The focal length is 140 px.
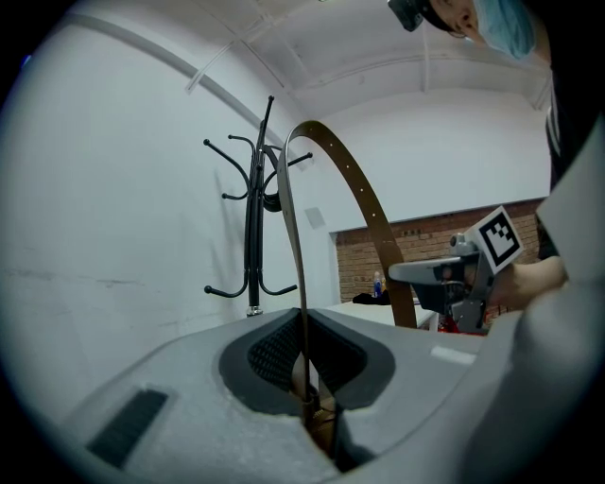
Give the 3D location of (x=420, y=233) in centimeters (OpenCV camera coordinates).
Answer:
(110.8, -6.9, 112.9)

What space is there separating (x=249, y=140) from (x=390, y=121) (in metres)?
1.75

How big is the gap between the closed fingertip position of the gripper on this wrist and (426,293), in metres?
0.19

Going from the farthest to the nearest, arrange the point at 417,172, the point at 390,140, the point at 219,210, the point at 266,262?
the point at 390,140, the point at 417,172, the point at 266,262, the point at 219,210

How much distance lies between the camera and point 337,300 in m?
1.40

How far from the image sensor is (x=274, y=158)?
53.5 cm

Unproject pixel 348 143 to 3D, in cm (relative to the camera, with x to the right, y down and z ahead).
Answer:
(53.8, -115.8, 146.5)

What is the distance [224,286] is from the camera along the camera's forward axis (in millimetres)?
587

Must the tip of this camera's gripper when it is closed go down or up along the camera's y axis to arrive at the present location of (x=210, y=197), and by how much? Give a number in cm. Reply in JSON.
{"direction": "up", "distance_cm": 25.2}

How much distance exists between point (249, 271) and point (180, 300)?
319 mm

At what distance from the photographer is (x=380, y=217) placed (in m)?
0.20

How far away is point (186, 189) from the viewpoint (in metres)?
0.48

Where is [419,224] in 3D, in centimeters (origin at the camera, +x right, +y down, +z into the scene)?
(110.7, -15.1, 113.8)

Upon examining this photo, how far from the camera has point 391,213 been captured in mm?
1194

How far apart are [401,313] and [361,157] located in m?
1.65

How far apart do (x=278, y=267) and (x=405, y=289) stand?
83.5cm

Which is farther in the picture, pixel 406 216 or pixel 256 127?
pixel 406 216

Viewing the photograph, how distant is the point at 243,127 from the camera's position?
2.528 feet

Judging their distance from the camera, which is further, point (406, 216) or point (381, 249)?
point (406, 216)

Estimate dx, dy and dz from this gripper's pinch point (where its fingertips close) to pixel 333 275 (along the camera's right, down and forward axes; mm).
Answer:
(296, 304, 1292)

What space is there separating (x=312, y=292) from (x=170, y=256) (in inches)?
43.70

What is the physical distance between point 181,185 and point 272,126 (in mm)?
928

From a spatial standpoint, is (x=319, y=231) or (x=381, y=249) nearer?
(x=381, y=249)

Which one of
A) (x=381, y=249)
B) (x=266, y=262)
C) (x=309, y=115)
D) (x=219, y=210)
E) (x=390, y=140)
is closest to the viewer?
(x=381, y=249)

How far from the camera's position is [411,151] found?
1111 millimetres

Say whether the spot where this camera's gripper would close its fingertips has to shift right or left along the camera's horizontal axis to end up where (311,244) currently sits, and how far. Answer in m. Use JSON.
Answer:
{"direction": "right", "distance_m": 0.074}

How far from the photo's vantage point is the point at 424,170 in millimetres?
1047
